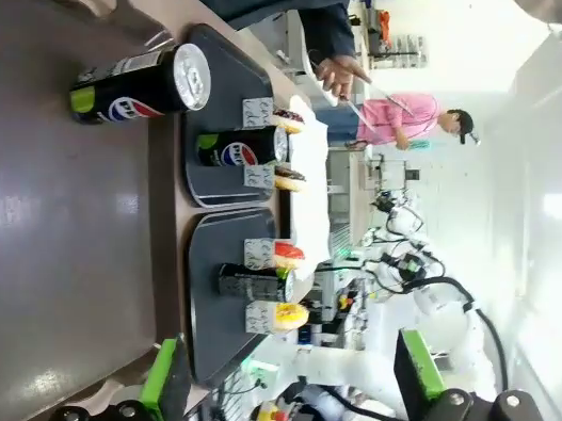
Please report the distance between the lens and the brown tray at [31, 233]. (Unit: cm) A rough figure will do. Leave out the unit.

26

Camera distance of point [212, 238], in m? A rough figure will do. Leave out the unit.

0.55

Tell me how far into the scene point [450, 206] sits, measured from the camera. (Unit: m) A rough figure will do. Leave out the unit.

4.02

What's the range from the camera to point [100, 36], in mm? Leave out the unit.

326

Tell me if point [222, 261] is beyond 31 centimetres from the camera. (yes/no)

Yes.

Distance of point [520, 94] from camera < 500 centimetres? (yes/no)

Yes.

